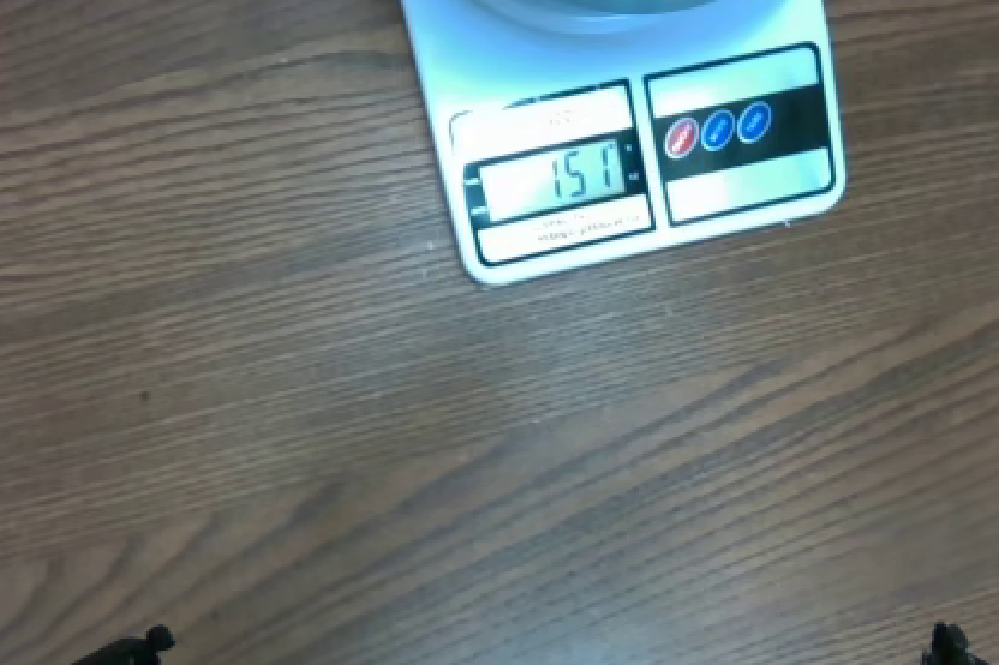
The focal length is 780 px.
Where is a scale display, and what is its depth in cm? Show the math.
Pixel: (575, 176)
Opposite edges: (486, 195), (620, 165)
Size in the image = sqrt((620 - 486)**2 + (195 - 165)**2) = 137 px
Real size ~ 5.1 cm
Depth = focal length * real size / size in the image = 780 * 5.1 / 137 = 29.0 cm
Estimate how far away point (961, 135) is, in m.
0.322
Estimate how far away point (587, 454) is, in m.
0.319
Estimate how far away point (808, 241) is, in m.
0.320
